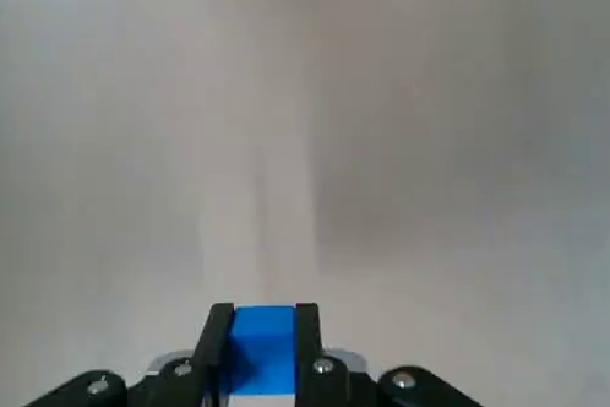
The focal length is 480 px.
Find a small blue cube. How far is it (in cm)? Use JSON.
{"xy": [263, 330], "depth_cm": 14.0}
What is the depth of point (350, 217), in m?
0.215
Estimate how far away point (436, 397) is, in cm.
9.6
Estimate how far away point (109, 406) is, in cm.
10.0
